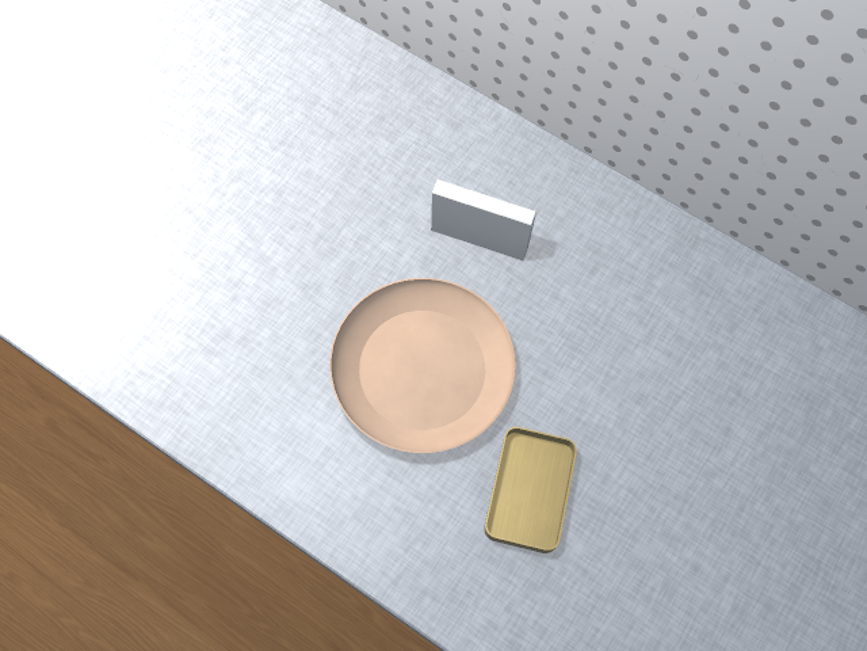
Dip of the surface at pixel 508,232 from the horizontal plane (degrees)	90
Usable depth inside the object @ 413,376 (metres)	0.019
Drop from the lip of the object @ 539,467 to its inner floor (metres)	0.017
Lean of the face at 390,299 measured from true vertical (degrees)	57
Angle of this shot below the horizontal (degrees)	68
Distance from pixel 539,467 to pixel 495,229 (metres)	0.244
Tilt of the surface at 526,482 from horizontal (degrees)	0
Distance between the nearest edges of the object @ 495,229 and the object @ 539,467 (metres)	0.188
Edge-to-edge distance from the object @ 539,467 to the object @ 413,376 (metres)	0.016
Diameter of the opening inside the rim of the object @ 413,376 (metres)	0.181
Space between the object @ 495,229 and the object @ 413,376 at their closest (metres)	0.060
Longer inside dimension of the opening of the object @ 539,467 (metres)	0.108
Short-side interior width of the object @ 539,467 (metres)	0.068
